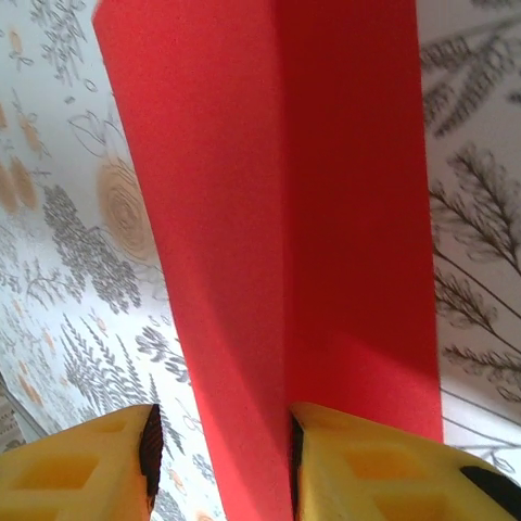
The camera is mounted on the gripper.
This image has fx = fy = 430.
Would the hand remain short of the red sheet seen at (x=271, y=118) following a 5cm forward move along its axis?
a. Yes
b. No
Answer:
b.
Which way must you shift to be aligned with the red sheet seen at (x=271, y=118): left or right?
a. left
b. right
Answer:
b.
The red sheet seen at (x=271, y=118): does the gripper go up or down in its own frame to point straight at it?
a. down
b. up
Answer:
b.
